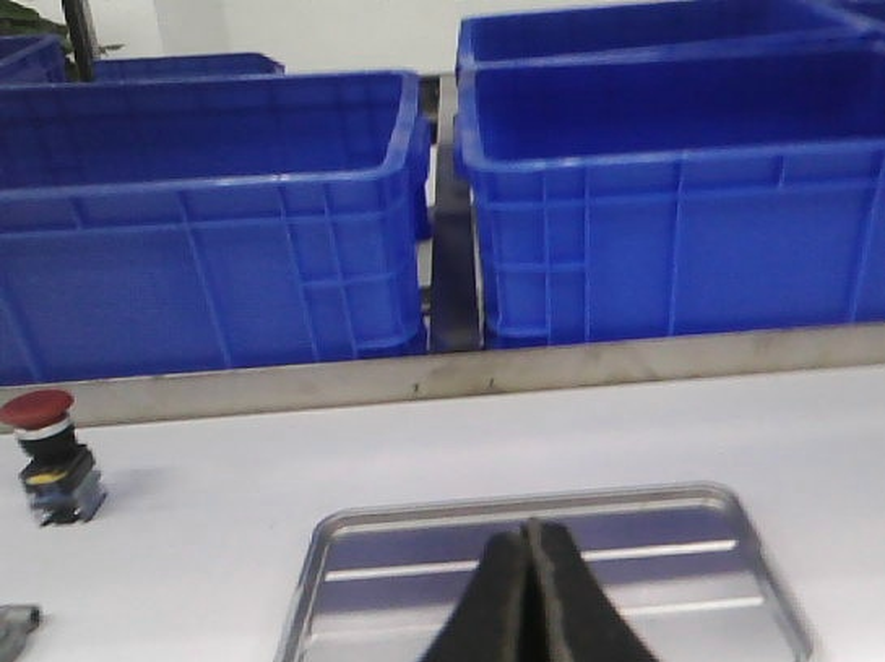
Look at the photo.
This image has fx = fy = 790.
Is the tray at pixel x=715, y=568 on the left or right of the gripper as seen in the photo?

Hmm, right.

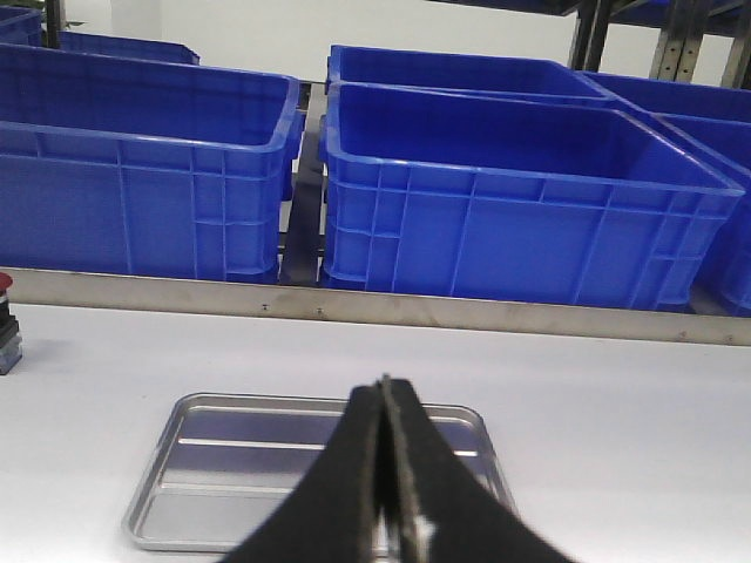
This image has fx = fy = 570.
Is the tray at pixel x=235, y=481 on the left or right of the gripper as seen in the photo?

Hmm, left.

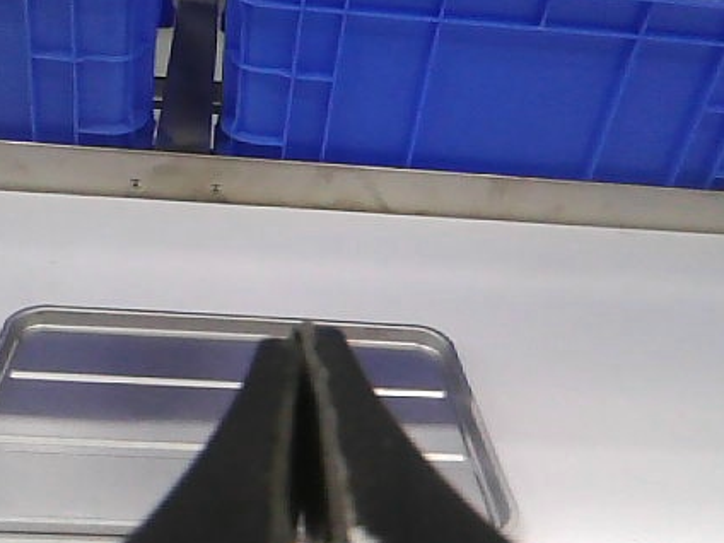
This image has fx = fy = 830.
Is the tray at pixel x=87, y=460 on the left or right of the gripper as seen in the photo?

Hmm, left.

